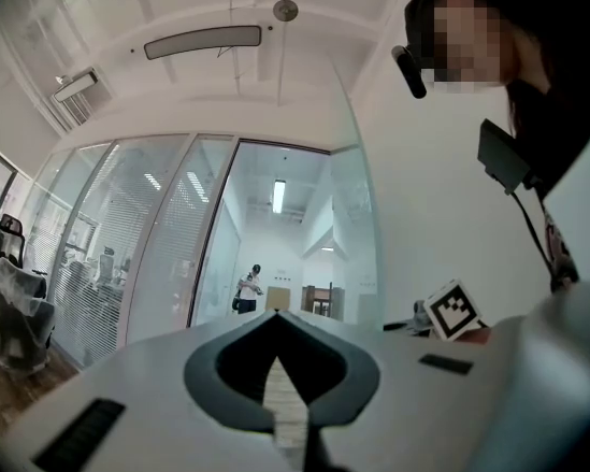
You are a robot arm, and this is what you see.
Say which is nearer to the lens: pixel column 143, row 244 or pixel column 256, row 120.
pixel column 143, row 244
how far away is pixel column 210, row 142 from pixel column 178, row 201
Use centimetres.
67.1 cm
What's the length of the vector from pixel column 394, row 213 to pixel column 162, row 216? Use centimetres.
161.8 cm
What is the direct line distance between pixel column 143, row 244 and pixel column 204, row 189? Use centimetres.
60.9 cm
